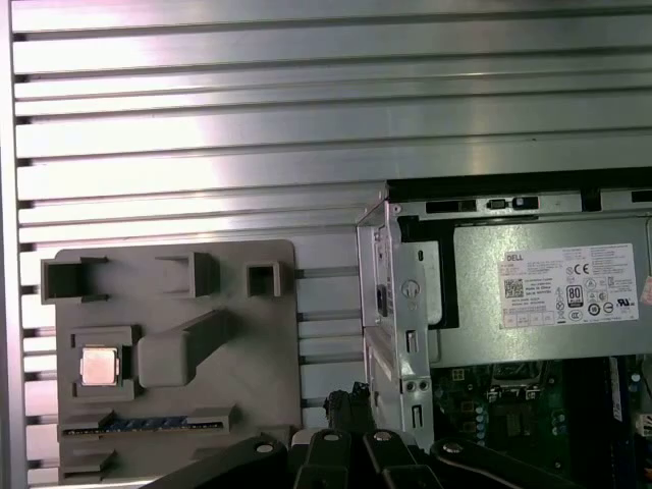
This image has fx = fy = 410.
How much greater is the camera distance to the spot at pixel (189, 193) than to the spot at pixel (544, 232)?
~0.158 meters
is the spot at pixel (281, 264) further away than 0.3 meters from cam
Yes
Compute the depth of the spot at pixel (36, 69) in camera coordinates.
~0.381 meters
